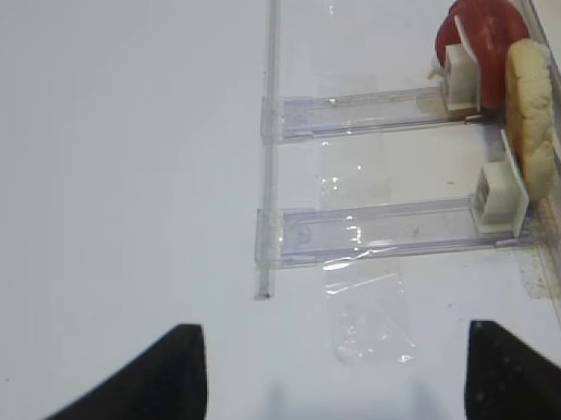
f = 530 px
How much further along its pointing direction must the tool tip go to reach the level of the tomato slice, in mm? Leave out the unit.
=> 248
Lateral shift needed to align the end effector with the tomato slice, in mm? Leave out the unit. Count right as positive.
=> +98
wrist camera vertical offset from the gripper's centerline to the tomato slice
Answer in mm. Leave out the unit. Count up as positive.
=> +72
